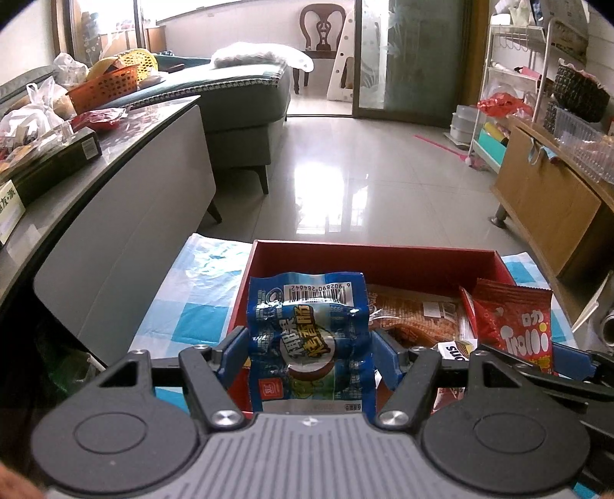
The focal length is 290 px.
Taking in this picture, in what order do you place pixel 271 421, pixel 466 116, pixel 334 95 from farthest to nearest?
pixel 334 95 > pixel 466 116 > pixel 271 421

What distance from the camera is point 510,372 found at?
0.236 ft

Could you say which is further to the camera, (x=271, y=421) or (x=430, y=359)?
(x=430, y=359)

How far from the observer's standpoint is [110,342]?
33.6 centimetres

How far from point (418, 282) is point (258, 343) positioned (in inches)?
8.61

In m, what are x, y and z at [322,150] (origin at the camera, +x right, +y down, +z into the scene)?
(0.062, -0.536, 1.247)

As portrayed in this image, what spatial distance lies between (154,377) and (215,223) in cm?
82.8

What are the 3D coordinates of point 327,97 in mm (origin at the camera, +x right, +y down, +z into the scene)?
(143, -1339, 1982)

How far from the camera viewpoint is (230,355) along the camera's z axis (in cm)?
11.2

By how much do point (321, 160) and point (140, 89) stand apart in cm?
82.2

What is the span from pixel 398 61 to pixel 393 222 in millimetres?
1284

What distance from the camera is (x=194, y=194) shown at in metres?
0.640

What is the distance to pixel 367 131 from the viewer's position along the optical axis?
144.7cm

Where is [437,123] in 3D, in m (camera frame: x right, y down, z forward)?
(0.849, -0.950, 1.582)

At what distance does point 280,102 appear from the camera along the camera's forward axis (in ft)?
2.405

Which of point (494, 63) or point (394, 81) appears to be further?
point (394, 81)

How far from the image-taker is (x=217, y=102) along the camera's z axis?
679 mm

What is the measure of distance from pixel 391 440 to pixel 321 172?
1.107 metres

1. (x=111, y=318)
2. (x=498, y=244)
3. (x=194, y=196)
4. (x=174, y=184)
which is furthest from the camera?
(x=498, y=244)

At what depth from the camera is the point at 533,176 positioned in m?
0.576

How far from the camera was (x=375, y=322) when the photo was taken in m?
0.254

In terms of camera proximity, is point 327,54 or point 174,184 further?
point 327,54

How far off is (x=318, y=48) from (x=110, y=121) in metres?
2.509
